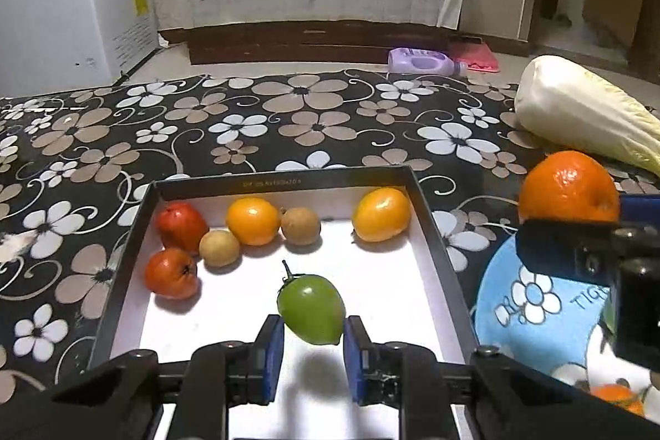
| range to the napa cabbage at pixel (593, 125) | 32.1 cm |
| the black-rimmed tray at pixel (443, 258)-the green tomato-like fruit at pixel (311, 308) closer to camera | The green tomato-like fruit |
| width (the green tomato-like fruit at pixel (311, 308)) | 2.7 cm |
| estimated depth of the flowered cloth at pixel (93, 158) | 36.4 cm |
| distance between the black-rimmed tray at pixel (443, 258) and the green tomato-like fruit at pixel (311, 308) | 9.1 cm |
